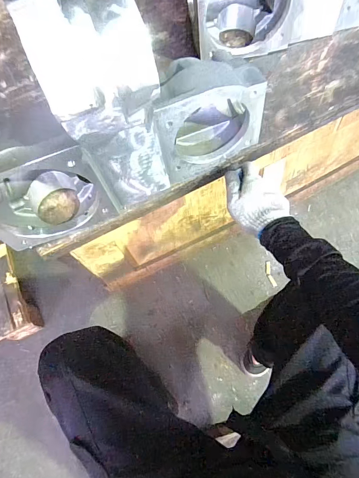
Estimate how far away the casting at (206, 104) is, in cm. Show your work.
Opposite edges: (187, 57), (187, 181)
Actual size ~ 20.1 cm
Size in the image = 181 - 57 = 124 px
Focal length ~ 320 px
Depth = focal length * actual size / size in the image = 320 * 20.1 / 124 = 51.9 cm
